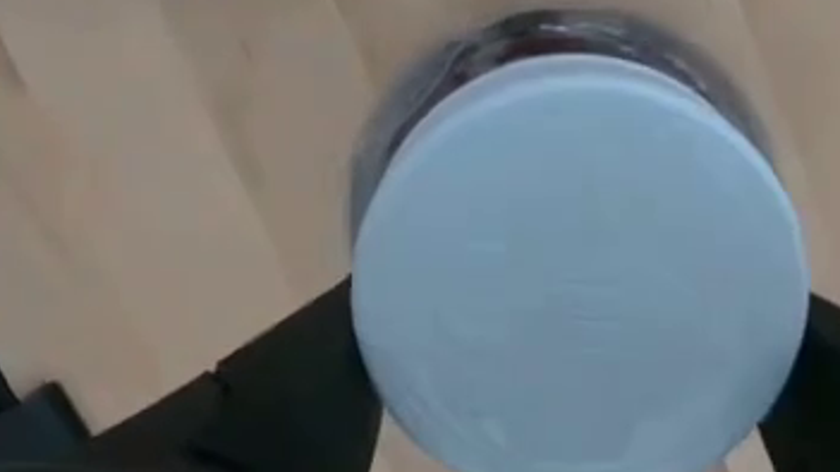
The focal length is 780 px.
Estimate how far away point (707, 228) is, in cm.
8.2
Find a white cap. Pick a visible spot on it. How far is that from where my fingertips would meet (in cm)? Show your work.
Where the fingertips would meet: at (577, 302), depth: about 10.9 cm
White cap: at (580, 271), depth: about 8.3 cm
Ahead = object depth - fingertip depth = 8.3 - 10.9 = -2.6 cm
Right of the fingertips: about -0.2 cm
Down from the fingertips: about -0.8 cm
Straight-line distance = sqrt(ahead^2 + right^2 + down^2) = sqrt((-2.6)^2 + (-0.2)^2 + (-0.8)^2) = 2.7 cm
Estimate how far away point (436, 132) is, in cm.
8.1
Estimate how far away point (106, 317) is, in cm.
23.2
